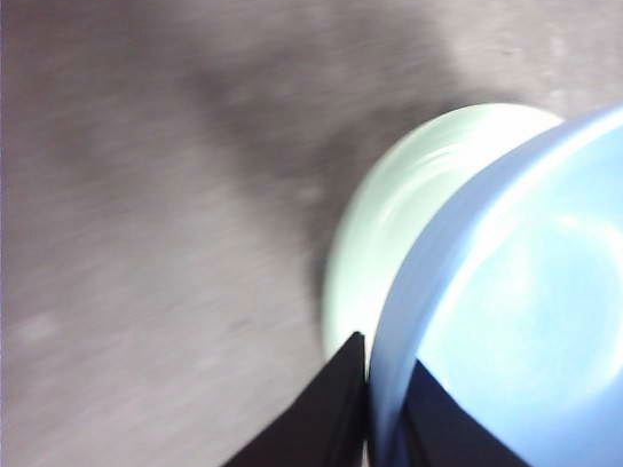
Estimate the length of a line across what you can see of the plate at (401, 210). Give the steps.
True span ≈ 15.0 cm
Edge pixels: (321, 327), (499, 103)
Apparent span = √((499 − 321)² + (327 − 103)²) = 286 px
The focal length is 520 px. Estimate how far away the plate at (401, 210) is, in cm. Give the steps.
Distance from the camera = focal length × true span ÷ apparent span = 520 × 15.0 ÷ 286 = 27.3 cm
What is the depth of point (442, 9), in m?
0.292
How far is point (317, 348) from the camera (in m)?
0.259
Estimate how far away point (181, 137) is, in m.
0.234
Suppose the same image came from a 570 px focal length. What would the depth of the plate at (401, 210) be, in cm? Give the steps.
Distance from the camera = focal length × true span ÷ apparent span = 570 × 15.0 ÷ 286 = 29.9 cm
